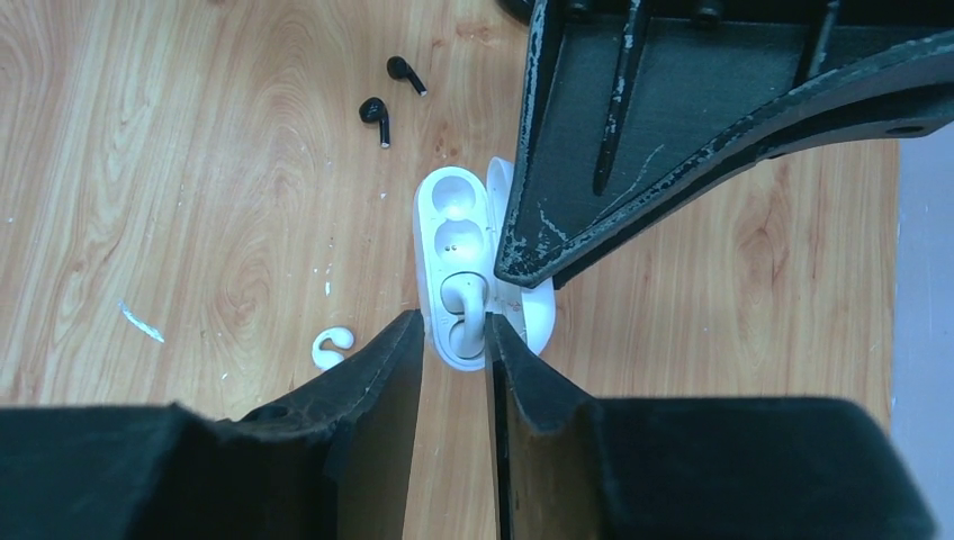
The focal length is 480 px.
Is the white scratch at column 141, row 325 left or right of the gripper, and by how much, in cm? Left: 18.7 centimetres.
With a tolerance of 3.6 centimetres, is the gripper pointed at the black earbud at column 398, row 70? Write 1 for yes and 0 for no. 0
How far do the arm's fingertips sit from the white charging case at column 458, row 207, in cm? ~3.9 centimetres.
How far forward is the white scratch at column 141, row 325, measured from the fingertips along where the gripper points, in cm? ~7.0 centimetres.
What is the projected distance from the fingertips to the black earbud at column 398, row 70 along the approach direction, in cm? ~22.7 centimetres.
